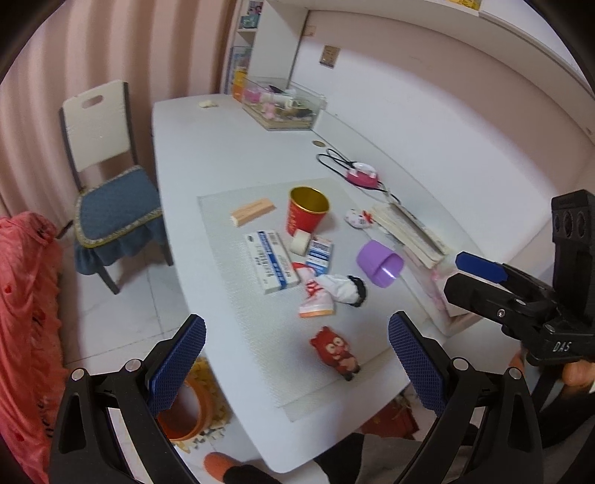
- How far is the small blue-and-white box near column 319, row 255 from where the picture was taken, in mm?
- 383mm
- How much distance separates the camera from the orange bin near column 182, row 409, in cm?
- 63cm
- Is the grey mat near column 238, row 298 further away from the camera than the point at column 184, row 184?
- no
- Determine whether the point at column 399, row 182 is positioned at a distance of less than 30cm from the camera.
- no
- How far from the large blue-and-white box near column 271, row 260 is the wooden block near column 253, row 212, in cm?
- 12cm
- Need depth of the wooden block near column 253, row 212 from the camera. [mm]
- 423mm
